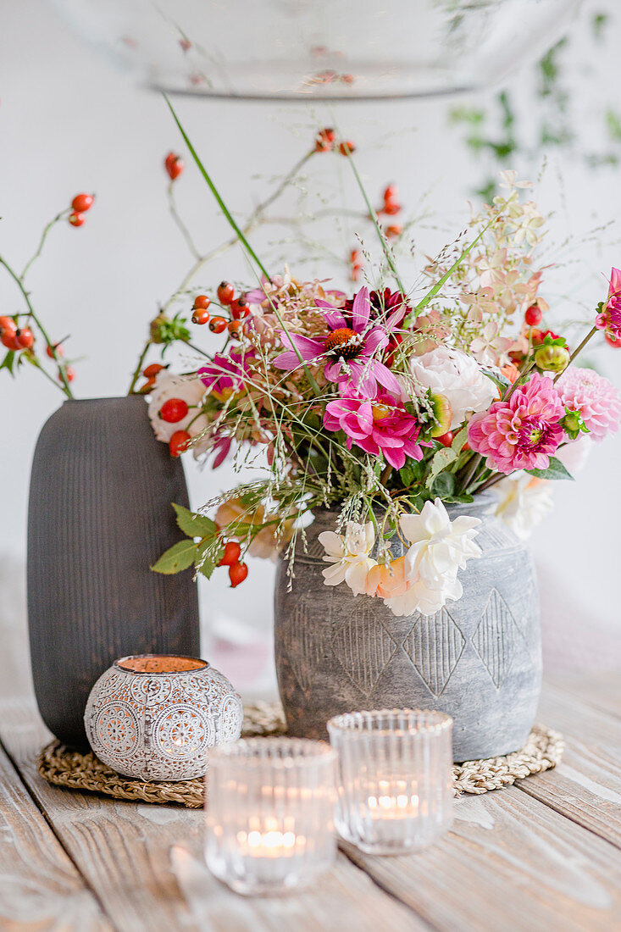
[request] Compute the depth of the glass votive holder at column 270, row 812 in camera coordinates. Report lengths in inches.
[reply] Around 30.3 in.
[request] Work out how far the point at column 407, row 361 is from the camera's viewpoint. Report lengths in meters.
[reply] Around 0.941 m.
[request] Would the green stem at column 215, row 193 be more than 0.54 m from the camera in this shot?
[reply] Yes.
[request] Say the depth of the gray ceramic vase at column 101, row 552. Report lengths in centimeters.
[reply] Around 101.4 cm.
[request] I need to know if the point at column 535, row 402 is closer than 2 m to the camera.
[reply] Yes.
